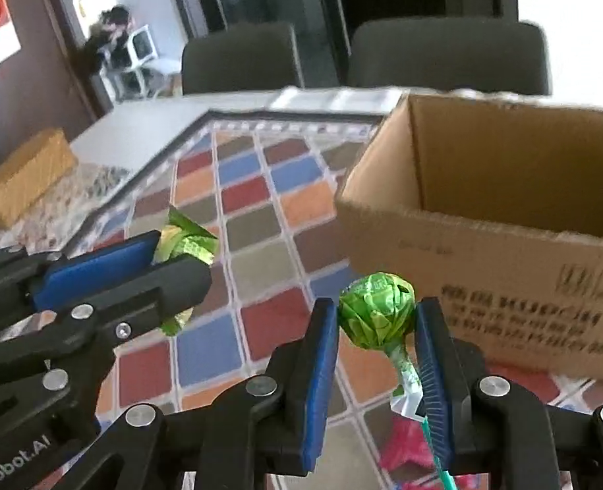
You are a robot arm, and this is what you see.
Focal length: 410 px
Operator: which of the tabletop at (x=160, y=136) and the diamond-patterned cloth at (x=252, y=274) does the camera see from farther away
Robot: tabletop
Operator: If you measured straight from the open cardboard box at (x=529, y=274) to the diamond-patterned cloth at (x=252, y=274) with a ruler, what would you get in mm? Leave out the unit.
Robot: 299
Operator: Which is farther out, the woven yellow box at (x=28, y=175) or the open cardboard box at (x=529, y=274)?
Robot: woven yellow box
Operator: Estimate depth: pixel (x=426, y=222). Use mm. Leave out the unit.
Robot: 208
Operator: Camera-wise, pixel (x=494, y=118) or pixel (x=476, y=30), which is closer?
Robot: pixel (x=494, y=118)
